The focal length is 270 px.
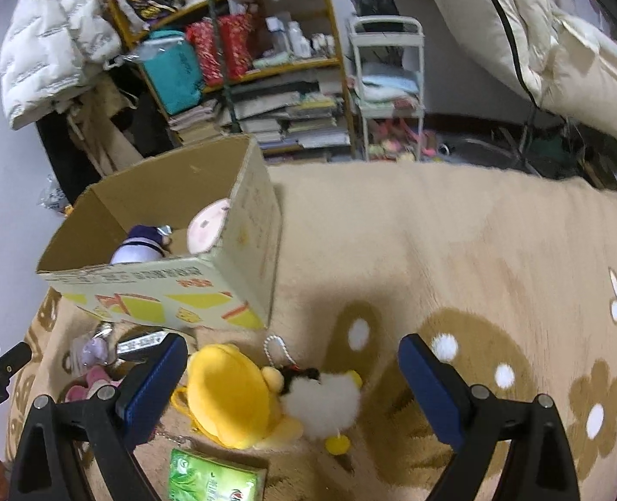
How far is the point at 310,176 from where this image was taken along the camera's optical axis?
352 millimetres

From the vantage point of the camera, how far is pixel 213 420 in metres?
0.153

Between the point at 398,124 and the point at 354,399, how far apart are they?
109.9 centimetres

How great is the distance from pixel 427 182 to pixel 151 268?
311 mm

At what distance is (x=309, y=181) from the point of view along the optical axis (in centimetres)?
34.5

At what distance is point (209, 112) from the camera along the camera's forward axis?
0.830 m

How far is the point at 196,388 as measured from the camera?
169mm

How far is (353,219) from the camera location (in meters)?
0.290

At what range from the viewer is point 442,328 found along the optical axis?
196mm

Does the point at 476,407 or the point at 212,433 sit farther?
the point at 212,433

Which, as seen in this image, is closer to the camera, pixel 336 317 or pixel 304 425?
pixel 304 425

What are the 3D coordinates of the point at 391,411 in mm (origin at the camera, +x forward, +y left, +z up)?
(170, -65, -121)

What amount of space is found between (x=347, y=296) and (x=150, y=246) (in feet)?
0.706

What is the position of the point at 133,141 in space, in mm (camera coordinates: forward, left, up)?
(884, 728, 471)

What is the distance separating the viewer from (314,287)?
24.8 cm

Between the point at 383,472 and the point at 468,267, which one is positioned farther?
the point at 468,267

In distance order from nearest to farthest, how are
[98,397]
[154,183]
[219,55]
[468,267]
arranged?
[98,397]
[468,267]
[154,183]
[219,55]

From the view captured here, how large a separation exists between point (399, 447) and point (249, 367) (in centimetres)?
13.0

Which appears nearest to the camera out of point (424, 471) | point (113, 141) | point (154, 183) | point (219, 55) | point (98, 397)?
point (98, 397)

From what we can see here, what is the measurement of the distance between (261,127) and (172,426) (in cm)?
97.4

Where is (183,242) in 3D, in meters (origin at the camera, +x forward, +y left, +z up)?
(0.309, 0.155, 0.011)

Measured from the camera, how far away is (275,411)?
0.152 meters

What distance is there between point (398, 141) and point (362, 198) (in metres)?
0.733
